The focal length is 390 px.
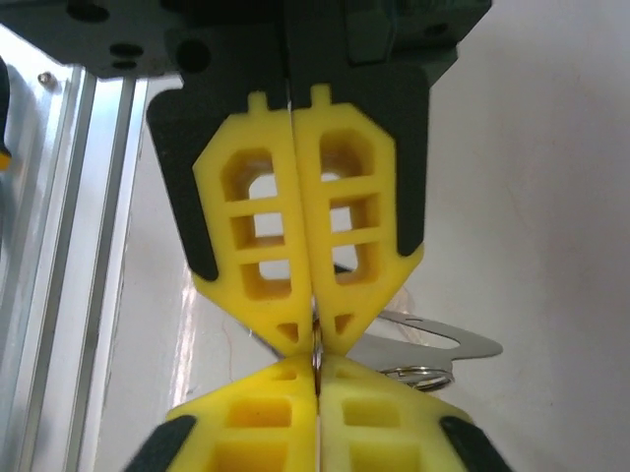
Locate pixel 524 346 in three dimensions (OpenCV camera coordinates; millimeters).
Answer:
(127, 67, 231)

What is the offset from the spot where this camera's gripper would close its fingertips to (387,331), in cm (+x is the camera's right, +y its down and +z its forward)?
(4.4, 2.5, 14.3)

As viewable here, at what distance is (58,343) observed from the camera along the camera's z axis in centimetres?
24.7

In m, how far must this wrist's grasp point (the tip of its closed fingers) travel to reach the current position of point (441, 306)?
0.16

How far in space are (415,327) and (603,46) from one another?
0.763 feet

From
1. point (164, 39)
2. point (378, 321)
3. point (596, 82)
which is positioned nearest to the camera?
point (164, 39)

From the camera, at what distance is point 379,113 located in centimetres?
7.3

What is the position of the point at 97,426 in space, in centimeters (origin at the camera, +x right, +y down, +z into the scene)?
(-13.2, 11.7, 23.6)

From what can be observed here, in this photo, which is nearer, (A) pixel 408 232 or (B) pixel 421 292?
(A) pixel 408 232

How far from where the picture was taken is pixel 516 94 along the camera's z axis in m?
0.26

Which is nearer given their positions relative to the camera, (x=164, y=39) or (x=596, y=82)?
(x=164, y=39)

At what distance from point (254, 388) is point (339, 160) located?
0.167 ft

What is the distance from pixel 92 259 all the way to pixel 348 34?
247 millimetres

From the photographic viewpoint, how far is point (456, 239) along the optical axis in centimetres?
24.5

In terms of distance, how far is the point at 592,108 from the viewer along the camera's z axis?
25.6cm

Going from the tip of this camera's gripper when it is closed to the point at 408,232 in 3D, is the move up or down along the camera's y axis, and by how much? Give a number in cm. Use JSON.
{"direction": "up", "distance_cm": 3.4}

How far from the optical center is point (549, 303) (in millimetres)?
235

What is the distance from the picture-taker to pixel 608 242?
239mm

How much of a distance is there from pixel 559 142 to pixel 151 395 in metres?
0.31

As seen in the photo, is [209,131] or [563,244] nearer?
[209,131]

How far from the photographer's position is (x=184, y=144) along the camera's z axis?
2.87 inches

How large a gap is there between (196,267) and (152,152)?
0.21 metres

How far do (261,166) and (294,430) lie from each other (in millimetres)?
51

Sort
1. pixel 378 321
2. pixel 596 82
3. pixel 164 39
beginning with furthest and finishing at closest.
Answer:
pixel 596 82 → pixel 378 321 → pixel 164 39

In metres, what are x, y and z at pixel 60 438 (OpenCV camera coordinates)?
(-0.156, 0.125, 0.236)

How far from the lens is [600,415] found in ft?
0.73

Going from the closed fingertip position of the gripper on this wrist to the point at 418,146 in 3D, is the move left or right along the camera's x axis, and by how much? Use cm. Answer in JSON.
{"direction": "right", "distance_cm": 1.9}
